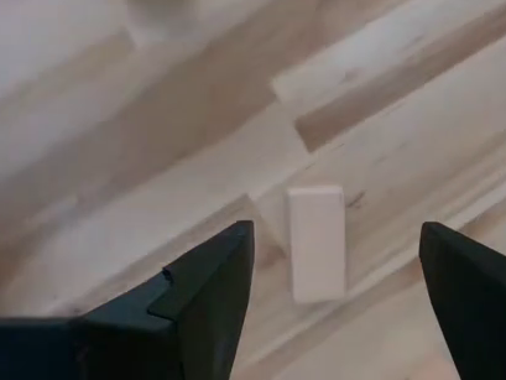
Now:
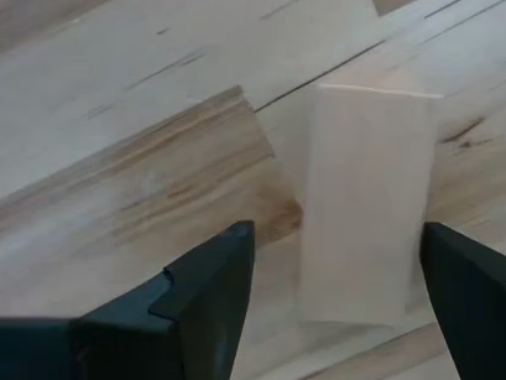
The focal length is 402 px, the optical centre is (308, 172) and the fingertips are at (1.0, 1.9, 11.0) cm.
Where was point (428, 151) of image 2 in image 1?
[342, 215]
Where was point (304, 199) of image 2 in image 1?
[288, 246]
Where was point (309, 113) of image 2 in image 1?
[282, 202]
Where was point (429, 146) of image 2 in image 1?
[342, 212]
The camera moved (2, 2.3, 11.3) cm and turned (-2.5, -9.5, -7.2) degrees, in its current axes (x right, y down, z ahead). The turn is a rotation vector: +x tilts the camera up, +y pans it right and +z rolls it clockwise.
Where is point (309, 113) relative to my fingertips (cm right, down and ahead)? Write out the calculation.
In image 1: (282, 202)
Lens distortion: small
Without the rotation = (282, 202) rotated by (2.5, 9.5, 7.2) degrees = (346, 185)
Shift in y = 185 - 113 = 72 px
Pixels from centre = 185 - 172 = 13 px
Depth = (focal length · move down - pixels from centre · move ahead) / shift = (402 · 2.3 - 13 · 11.3) / 72 = (924.6 - 146.9) / 72 = 777.7 / 72 = 10.8 cm
Right of the camera = (x - centre x) · depth / focal length = (309 - 308) · 10.8 / 402 = 0.0 cm
Down from the camera = (y - centre y) · depth / focal length = (113 - 172) · 10.8 / 402 = -1.6 cm
From the fingertips = (right, down, depth) - fingertips = (0.0, -1.6, 10.8) - (1.0, 1.9, 11.0) = (-1.0, -3.5, -0.2) cm
Between the fingers? no
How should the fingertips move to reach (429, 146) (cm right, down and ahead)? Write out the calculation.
In image 1: (342, 212)
Lens distortion: small
Without the rotation = (342, 212) rotated by (2.5, 9.5, 7.2) degrees = (406, 203)
Shift in y = 203 - 146 = 57 px
Pixels from centre = 203 - 172 = 31 px
Depth = (focal length · move down - pixels from centre · move ahead) / shift = (402 · 2.3 - 31 · 11.3) / 57 = (924.6 - 350.3) / 57 = 574.3 / 57 = 10.1 cm
Right of the camera = (x - centre x) · depth / focal length = (429 - 308) · 10.1 / 402 = 3.0 cm
Down from the camera = (y - centre y) · depth / focal length = (146 - 172) · 10.1 / 402 = -0.7 cm
From the fingertips = (right, down, depth) - fingertips = (3.0, -0.7, 10.1) - (1.0, 1.9, 11.0) = (2.0, -2.6, -0.9) cm
Between the fingers? no
